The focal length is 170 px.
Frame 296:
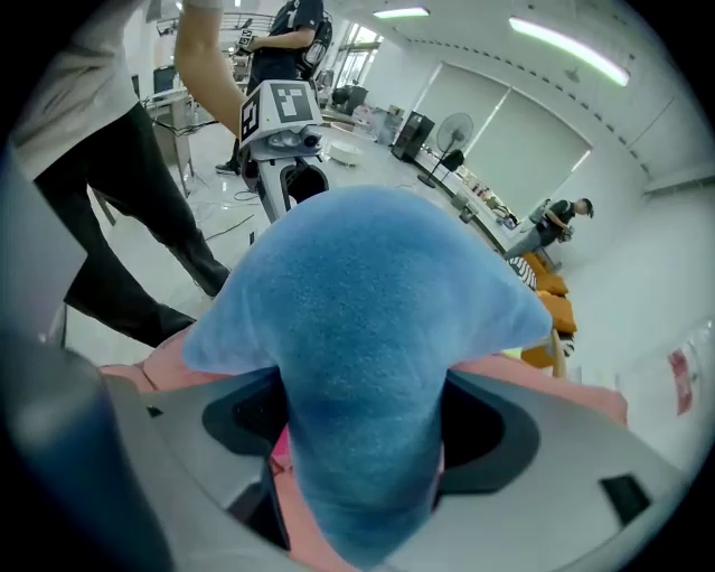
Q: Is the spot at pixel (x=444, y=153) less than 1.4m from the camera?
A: nope
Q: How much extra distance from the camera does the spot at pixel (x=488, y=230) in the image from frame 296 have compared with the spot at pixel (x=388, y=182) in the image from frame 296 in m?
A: about 0.42m
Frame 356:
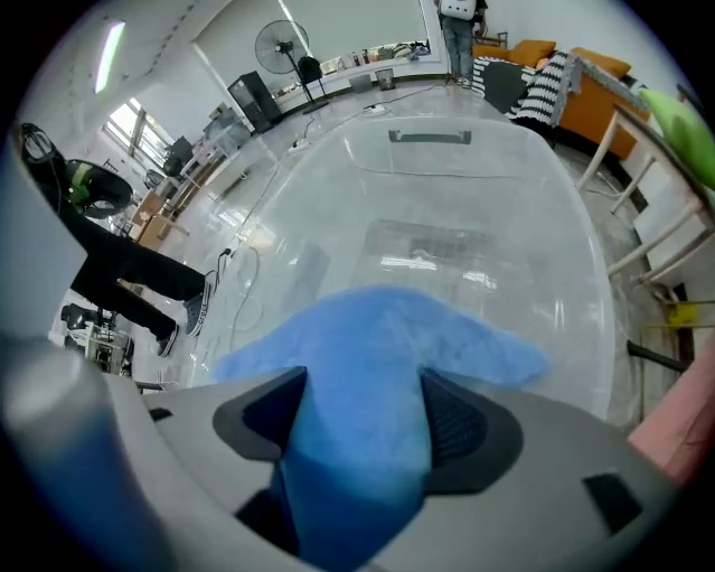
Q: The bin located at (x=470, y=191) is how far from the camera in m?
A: about 0.47m
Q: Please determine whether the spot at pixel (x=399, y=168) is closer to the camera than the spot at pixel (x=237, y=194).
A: yep
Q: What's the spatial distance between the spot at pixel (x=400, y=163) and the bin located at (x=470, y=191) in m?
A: about 0.32m
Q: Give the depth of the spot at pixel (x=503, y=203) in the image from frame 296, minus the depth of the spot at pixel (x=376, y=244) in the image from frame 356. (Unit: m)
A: 1.79m
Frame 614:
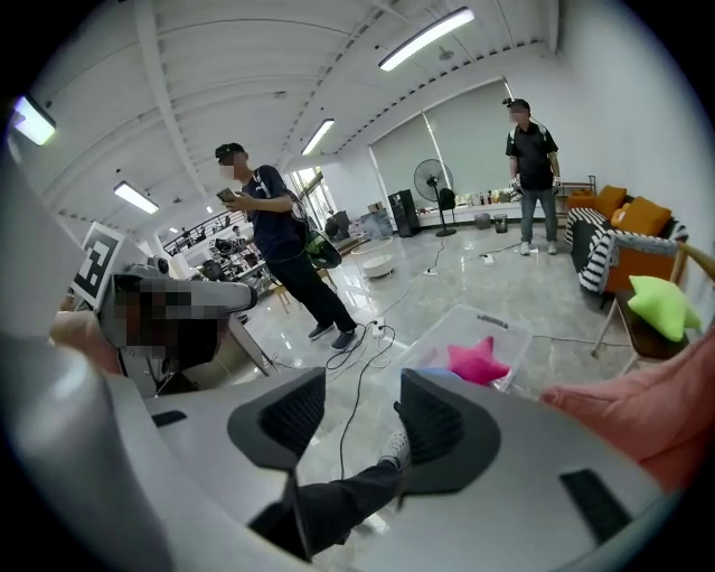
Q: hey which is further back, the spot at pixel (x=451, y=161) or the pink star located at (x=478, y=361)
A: the spot at pixel (x=451, y=161)
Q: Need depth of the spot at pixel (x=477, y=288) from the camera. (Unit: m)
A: about 1.33m
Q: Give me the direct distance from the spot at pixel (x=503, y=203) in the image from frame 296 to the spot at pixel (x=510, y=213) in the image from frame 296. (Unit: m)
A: about 0.22m
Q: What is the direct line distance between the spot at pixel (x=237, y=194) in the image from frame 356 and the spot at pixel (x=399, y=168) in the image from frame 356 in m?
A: about 1.26m
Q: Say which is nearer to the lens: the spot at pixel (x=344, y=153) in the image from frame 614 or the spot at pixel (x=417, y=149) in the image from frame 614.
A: the spot at pixel (x=417, y=149) in the image from frame 614
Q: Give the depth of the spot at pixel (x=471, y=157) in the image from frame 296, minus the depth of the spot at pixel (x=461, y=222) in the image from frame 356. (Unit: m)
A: 2.02m
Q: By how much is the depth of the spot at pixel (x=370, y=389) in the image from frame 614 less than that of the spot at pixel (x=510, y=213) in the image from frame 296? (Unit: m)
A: 1.31m
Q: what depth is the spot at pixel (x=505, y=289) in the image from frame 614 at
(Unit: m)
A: about 1.15m
